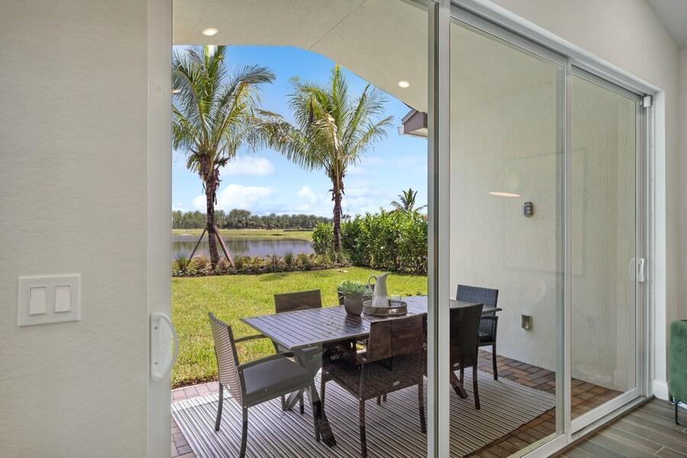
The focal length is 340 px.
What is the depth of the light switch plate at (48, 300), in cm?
83.1
